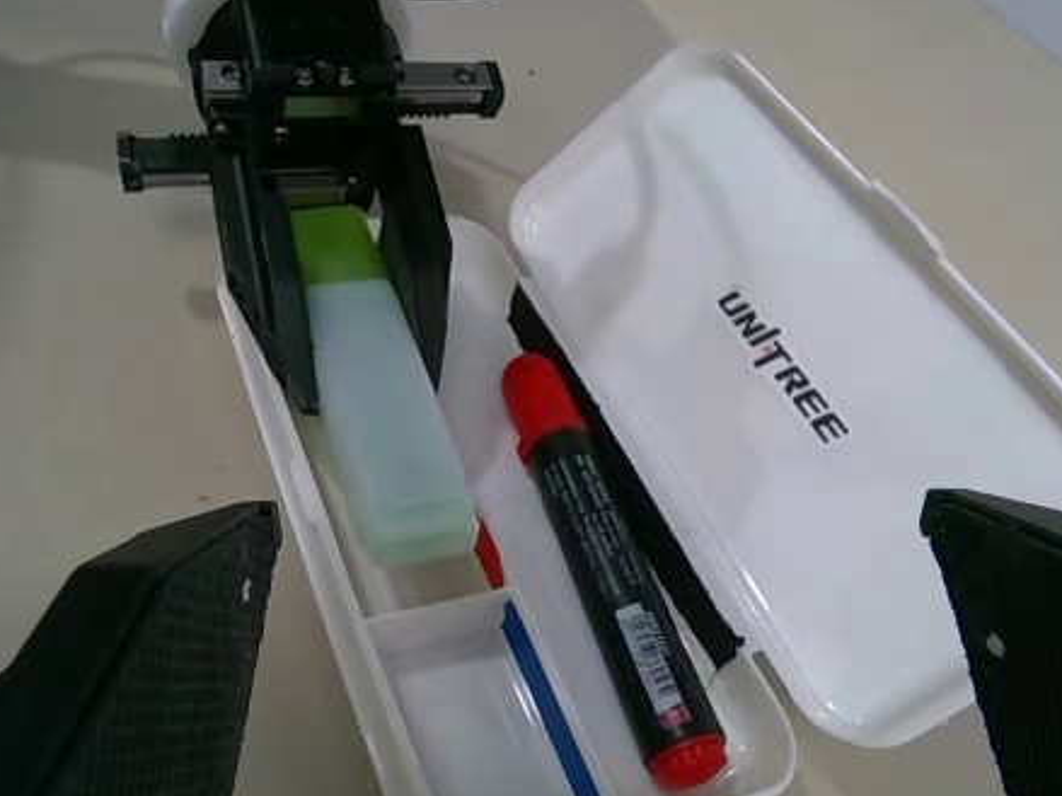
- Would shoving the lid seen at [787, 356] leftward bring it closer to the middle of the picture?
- Yes
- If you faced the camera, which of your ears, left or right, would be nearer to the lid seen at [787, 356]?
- Left
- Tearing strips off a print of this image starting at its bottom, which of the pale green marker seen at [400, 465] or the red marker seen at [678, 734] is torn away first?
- The red marker
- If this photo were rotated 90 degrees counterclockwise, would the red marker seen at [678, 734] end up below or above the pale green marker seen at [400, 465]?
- Above
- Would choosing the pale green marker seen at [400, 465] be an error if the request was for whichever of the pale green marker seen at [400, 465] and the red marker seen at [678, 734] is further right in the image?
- Yes
